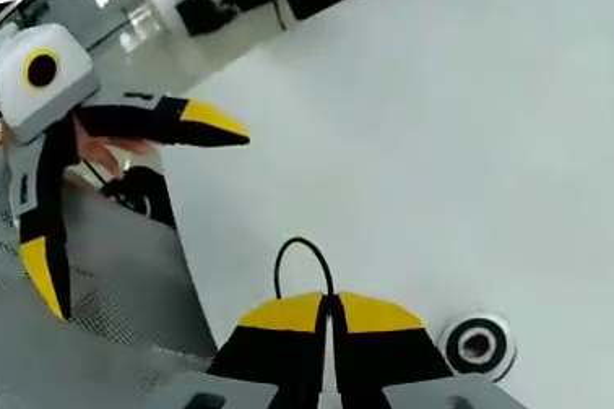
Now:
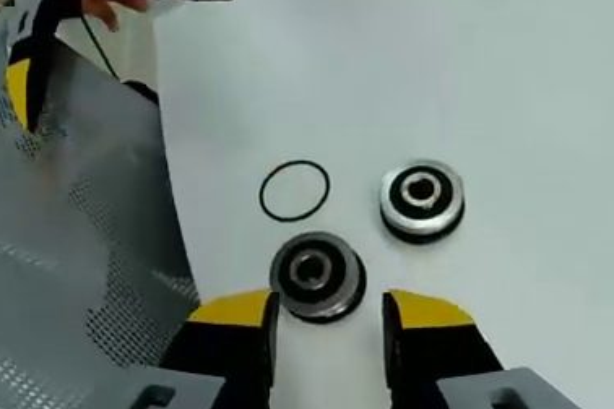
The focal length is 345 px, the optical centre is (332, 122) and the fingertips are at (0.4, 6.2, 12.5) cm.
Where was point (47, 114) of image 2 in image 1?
[75, 282]
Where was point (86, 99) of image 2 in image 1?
[104, 238]
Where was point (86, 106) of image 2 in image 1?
[107, 246]
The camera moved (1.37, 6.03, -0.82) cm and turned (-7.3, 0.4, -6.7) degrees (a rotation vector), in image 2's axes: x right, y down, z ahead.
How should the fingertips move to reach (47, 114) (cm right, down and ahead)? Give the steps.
Same point in image 1: (75, 282)
Lens distortion: too large to triangulate
Estimated depth ≈ 18.5 cm
Right of the camera ≈ -20.4 cm
Down from the camera ≈ -0.6 cm
From the fingertips = (right, down, depth) - fingertips = (-20.4, -0.6, 18.5) - (0.4, 6.2, 12.5) = (-20.8, -6.8, 6.0) cm
Would the fingertips close on that exact spot? no
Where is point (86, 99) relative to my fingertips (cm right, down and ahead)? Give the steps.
Same point in image 1: (104, 238)
Lens distortion: too large to triangulate
Estimated depth ≈ 23.4 cm
Right of the camera ≈ -20.4 cm
Down from the camera ≈ -1.9 cm
From the fingertips = (right, down, depth) - fingertips = (-20.4, -1.9, 23.4) - (0.4, 6.2, 12.5) = (-20.8, -8.1, 10.9) cm
Would the fingertips close on that exact spot? no
